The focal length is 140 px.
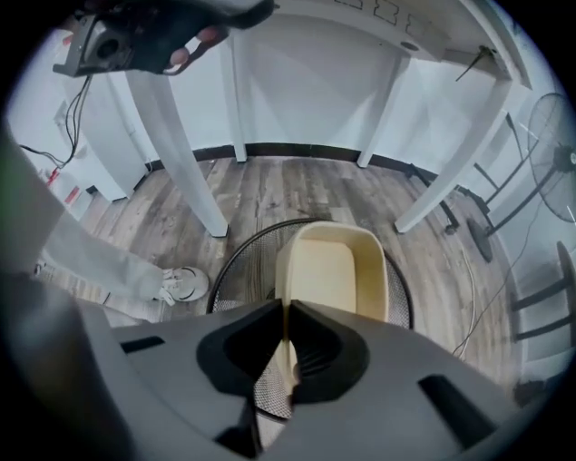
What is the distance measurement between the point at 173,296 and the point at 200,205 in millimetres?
270

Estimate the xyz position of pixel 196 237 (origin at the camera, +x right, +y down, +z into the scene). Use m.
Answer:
(-0.348, 0.025, 0.465)

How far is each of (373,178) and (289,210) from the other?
1.985ft

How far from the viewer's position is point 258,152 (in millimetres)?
759

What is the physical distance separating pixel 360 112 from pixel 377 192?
0.459 m

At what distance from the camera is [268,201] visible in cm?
58.0

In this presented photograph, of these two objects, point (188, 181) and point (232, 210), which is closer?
point (188, 181)

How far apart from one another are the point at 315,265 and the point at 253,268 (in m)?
0.324

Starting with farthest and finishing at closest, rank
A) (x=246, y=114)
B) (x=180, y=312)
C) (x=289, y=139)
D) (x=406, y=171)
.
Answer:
(x=406, y=171) → (x=289, y=139) → (x=246, y=114) → (x=180, y=312)

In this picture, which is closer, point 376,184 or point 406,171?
point 376,184

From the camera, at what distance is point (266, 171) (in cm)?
70.3

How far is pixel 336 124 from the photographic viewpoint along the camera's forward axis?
0.629 meters

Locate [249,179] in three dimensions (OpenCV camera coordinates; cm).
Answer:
(-19.3, -26.0, 65.9)

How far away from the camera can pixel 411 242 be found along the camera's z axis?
1.626 ft

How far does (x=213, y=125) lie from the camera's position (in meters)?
0.600

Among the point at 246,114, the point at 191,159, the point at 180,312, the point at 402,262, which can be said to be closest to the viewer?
the point at 191,159

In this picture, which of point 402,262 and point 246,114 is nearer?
point 402,262

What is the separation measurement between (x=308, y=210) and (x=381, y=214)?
1.175 feet

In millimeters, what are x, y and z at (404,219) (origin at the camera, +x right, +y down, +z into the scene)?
(485, -49, 471)

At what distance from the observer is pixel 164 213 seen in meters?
0.519

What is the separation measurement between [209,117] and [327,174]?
72.6 centimetres

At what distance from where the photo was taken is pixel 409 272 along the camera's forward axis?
420mm

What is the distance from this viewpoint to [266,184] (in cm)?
63.9
